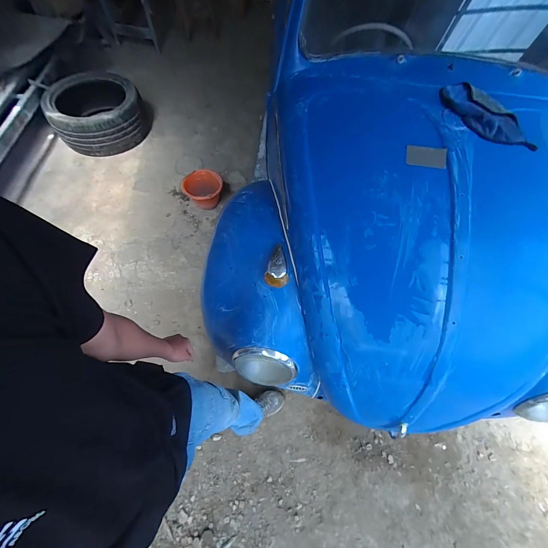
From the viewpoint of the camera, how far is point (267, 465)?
121.3 cm

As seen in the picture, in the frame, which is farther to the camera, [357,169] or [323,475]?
[323,475]

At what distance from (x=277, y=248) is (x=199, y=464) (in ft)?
3.506

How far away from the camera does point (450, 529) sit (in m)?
1.136

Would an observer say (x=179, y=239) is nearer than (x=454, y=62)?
No

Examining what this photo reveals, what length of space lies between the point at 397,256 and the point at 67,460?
2.425ft

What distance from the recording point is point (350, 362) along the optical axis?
79.9 centimetres

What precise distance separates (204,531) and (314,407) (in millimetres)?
676

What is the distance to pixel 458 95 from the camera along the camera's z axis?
2.600 feet

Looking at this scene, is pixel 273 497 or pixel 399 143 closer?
pixel 399 143

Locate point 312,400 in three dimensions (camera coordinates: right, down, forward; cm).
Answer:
(19.5, 64.1, 133.4)

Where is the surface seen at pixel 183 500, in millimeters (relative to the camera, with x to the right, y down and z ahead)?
(-392, 979, 1138)

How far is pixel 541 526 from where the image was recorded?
1.138 m

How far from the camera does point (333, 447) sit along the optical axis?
124.9cm

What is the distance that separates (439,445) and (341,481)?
504 mm

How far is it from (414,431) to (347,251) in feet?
2.400

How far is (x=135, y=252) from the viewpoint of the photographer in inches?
61.53

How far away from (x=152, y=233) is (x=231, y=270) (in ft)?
3.377

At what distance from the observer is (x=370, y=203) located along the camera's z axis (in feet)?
2.525

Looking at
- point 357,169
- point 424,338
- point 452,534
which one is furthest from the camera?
point 452,534

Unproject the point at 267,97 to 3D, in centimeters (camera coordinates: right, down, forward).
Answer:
(-2.7, -67.9, 101.4)

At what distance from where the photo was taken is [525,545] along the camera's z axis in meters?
1.108

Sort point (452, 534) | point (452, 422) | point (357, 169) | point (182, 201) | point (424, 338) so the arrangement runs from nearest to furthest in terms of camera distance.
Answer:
point (424, 338) → point (357, 169) → point (452, 422) → point (452, 534) → point (182, 201)
